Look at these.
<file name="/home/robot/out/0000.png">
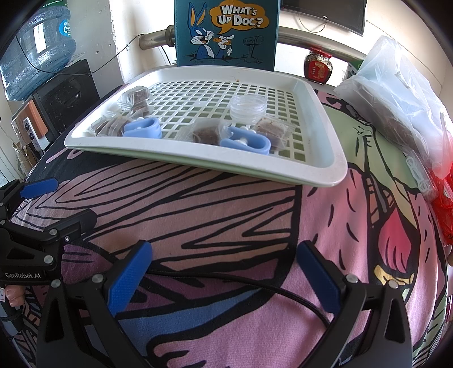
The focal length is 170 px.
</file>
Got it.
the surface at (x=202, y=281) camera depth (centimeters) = 10
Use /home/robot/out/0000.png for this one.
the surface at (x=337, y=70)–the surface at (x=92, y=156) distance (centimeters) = 62
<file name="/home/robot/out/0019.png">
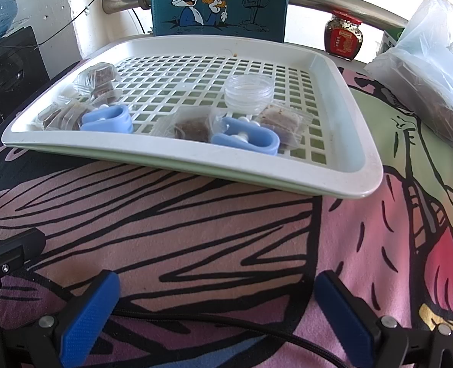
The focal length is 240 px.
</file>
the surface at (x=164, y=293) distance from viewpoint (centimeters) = 10
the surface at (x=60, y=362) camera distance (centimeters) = 4
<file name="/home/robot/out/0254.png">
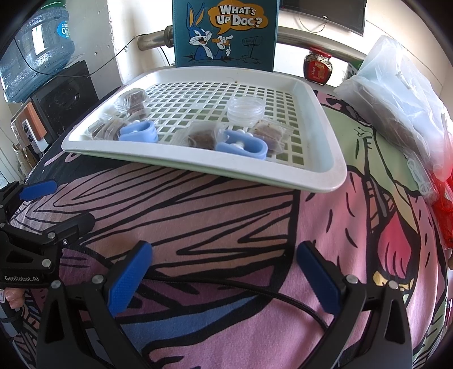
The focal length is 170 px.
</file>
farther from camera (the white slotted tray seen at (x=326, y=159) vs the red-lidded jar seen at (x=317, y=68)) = red-lidded jar
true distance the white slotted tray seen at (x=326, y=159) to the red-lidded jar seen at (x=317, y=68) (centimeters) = 39
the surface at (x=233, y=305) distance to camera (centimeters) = 9
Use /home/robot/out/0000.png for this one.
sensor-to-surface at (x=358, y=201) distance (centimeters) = 13
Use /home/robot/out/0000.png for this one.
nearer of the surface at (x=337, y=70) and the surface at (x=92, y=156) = surface at (x=92, y=156)
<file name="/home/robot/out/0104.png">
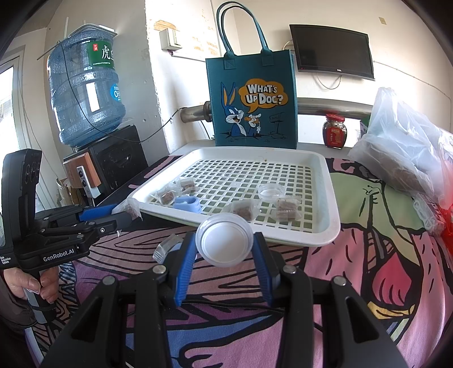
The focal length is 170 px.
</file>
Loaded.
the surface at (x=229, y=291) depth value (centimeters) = 15
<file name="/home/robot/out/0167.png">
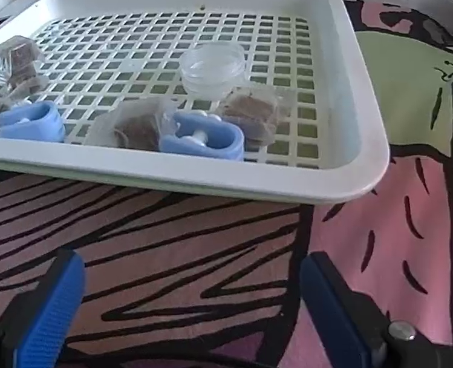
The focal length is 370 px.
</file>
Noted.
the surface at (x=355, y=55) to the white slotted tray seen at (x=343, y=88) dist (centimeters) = 3
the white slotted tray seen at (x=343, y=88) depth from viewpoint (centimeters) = 20
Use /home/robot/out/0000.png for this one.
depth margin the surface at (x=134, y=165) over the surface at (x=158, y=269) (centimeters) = 6
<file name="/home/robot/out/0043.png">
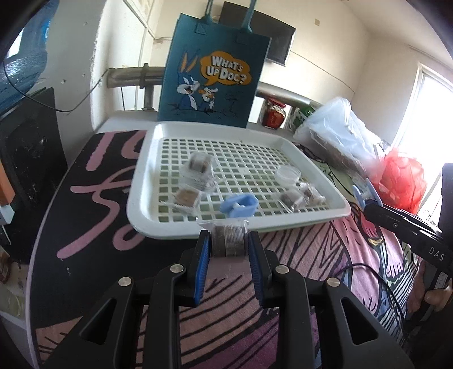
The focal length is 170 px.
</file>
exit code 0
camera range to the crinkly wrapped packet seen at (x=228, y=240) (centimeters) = 11
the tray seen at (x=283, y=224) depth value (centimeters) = 17
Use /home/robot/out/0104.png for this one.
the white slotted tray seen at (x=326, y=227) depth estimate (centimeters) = 17
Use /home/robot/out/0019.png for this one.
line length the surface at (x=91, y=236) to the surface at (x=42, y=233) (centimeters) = 4
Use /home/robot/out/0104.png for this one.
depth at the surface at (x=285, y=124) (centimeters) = 44
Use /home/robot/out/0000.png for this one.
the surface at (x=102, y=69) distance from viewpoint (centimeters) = 33
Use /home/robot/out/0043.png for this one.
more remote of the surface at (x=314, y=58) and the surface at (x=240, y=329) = surface at (x=314, y=58)
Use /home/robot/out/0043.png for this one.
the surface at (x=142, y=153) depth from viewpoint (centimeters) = 21
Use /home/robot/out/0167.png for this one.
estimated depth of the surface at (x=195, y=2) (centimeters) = 32
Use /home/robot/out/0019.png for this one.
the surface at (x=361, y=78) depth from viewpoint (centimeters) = 30
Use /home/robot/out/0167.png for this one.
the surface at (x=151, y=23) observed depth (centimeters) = 31
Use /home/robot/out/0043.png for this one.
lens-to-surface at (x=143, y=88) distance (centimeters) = 41
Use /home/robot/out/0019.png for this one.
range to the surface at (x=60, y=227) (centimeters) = 13
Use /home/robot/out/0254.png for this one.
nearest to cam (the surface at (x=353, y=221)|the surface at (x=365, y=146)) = surface at (x=353, y=221)
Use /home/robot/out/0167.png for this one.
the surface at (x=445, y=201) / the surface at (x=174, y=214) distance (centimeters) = 14
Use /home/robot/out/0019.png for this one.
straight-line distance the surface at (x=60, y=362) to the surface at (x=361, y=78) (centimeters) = 43
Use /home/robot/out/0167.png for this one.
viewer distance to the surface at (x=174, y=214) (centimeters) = 18
